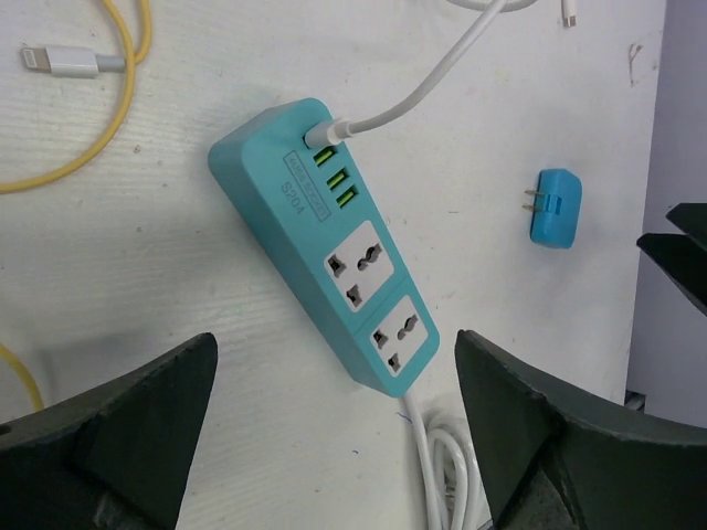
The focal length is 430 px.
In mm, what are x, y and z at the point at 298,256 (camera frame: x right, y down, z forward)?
(-27, -5, 186)

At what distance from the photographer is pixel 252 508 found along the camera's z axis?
0.719 feet

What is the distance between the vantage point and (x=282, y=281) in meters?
0.215

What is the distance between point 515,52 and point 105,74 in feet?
0.931

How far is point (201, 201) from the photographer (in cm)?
18.5

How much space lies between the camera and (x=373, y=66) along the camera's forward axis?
0.238 m

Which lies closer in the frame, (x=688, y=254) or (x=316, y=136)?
(x=316, y=136)

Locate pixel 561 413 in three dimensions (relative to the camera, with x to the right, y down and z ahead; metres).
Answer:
(0.037, 0.027, 0.079)

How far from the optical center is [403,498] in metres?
0.297

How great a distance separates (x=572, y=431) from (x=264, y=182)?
13.7cm

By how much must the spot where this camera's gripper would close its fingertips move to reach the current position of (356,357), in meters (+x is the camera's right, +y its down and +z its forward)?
(0.006, 0.022, 0.076)

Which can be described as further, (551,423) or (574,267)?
(574,267)

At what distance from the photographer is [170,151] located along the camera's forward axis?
175mm

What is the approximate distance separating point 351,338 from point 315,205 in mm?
67

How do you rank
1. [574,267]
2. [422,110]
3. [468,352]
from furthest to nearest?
1. [574,267]
2. [422,110]
3. [468,352]

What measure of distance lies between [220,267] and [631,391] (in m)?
0.669

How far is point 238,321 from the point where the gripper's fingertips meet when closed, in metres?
0.073

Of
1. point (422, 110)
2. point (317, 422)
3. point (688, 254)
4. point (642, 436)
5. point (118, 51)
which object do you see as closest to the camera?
point (642, 436)

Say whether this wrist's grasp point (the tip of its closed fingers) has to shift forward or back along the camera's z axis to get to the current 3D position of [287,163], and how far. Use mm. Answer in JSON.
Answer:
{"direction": "forward", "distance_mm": 27}

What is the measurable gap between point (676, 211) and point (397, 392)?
0.207 m

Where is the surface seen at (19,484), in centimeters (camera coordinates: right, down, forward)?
(-4.9, 3.1, 6.1)

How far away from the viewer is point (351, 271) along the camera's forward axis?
0.204 metres

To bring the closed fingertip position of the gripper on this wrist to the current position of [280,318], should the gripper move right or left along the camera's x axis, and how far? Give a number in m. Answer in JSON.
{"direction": "left", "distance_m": 0.032}

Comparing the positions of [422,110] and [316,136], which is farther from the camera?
[422,110]

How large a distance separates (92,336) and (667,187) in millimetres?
672

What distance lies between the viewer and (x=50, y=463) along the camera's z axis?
6.7cm

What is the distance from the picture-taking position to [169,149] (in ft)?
0.572
